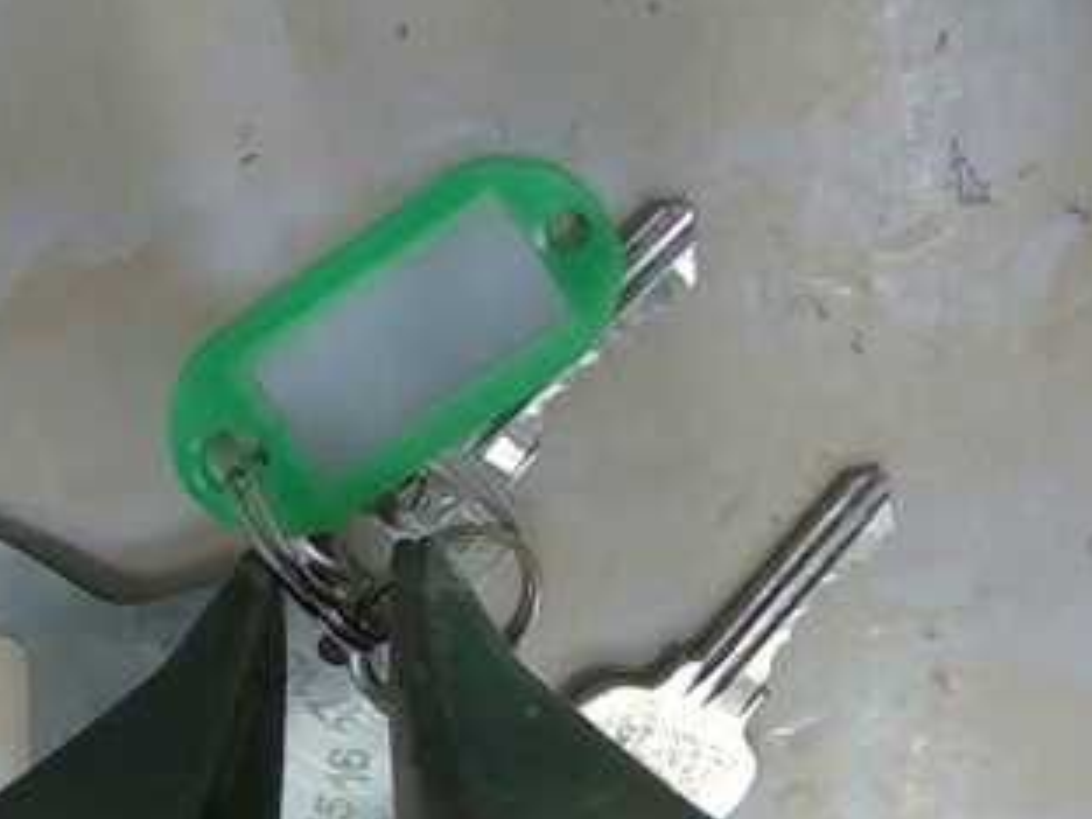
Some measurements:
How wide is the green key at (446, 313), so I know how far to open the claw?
2.3cm

